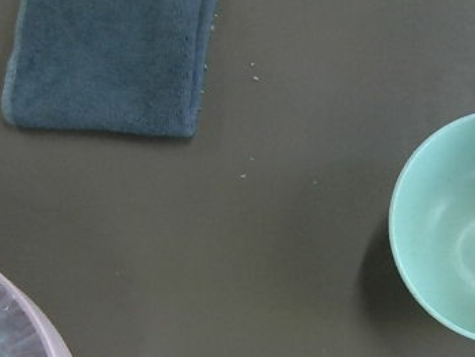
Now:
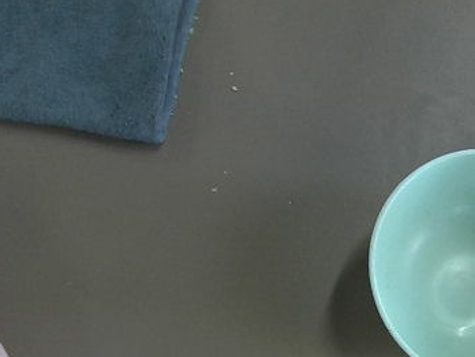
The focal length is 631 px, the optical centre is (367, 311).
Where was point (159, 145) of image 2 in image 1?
[189, 138]
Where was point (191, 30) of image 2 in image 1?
[212, 27]
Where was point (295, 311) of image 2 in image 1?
[326, 285]
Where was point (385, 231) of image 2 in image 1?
[404, 200]
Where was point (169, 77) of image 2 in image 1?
[194, 73]
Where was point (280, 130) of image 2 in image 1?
[301, 113]
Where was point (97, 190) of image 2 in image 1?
[136, 186]
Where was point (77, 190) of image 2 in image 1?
[118, 188]
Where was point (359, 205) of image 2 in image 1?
[382, 179]
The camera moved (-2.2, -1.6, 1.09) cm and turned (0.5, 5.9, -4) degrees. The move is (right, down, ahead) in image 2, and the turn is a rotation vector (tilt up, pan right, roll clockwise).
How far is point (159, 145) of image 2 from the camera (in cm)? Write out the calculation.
In image 1: (189, 138)
Lens distortion: small
Corrected for the turn = (189, 138) rotated by (-0.5, -5.9, 4) degrees = (130, 123)
Parallax in x = 130 - 159 = -29 px
Pixels from centre = 130 - 367 = -237 px
Depth = (focal length * move right - pixels from centre * move ahead) / parallax = (631 * (-2.2) - (-237) * 1.09) / (-29) = (-1388.2 - (-258.33)) / (-29) = -1129.87 / (-29) = 39.0 cm
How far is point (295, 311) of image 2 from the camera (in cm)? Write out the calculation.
In image 1: (326, 285)
Lens distortion: small
Corrected for the turn = (326, 285) rotated by (-0.5, -5.9, 4) degrees = (262, 285)
Parallax in x = 262 - 295 = -33 px
Pixels from centre = 262 - 367 = -105 px
Depth = (focal length * move right - pixels from centre * move ahead) / parallax = (631 * (-2.2) - (-105) * 1.09) / (-33) = (-1388.2 - (-114.45)) / (-33) = -1273.75 / (-33) = 38.6 cm
